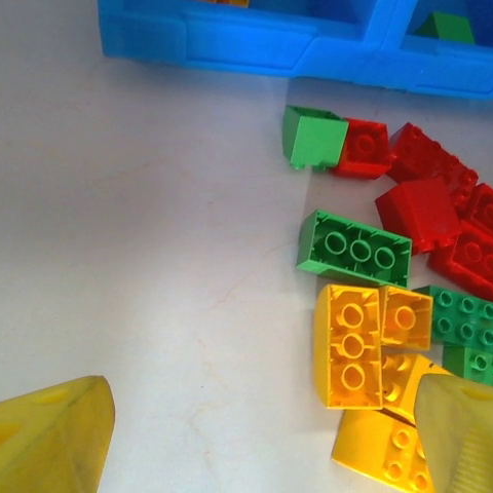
Would shifting the gripper to the left, as the camera sees it, shrink its sideways misalignment with the orange-yellow brick at <376, 444>?
no
With the camera held level facing north, which way from centre lies the green brick at <342, 249>, west or east?
east
